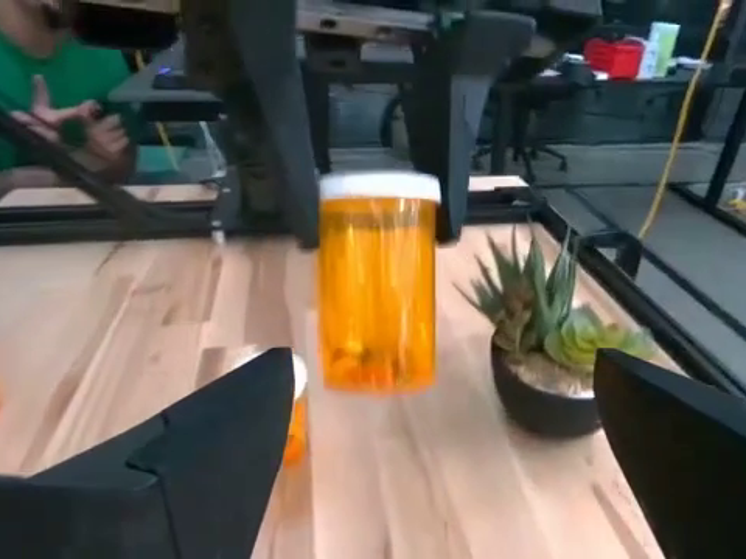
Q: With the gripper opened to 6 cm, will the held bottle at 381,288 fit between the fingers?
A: Yes
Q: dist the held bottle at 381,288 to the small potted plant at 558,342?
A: Around 21.9 cm
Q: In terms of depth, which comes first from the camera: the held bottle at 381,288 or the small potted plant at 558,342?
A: The held bottle
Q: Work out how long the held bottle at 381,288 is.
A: Around 6.9 cm
